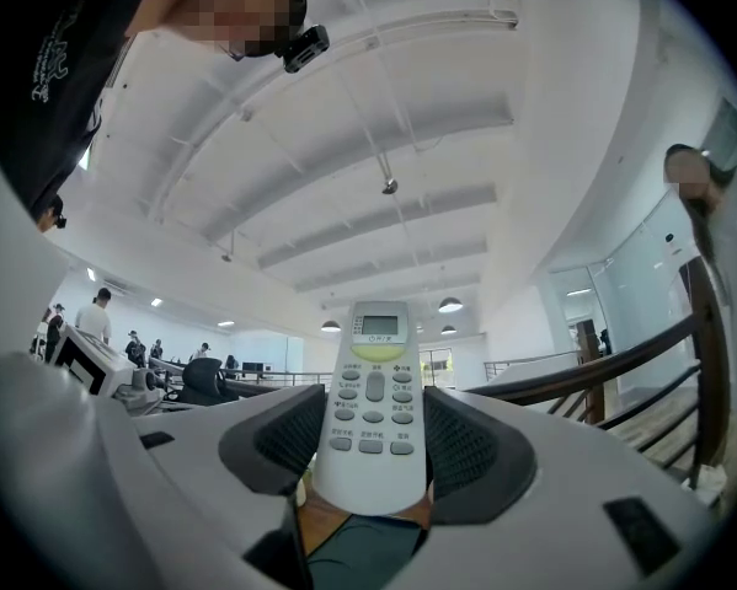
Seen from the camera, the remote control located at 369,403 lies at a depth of 0.10 metres.
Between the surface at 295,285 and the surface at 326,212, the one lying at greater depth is the surface at 295,285.
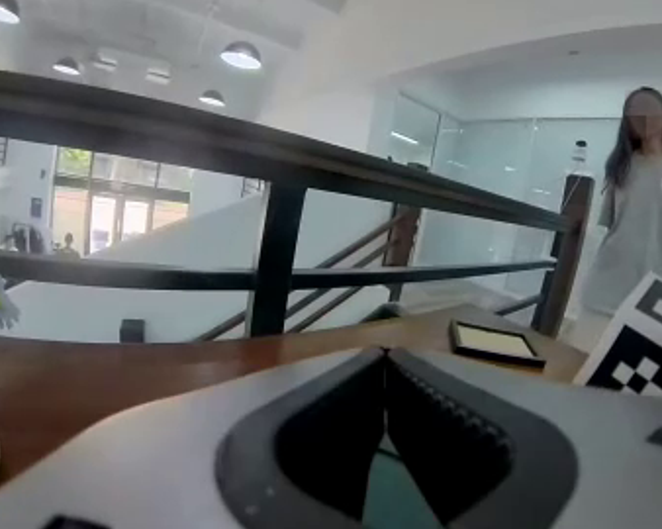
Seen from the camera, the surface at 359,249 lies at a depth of 2.41 metres.
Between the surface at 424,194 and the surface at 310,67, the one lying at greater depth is the surface at 310,67.
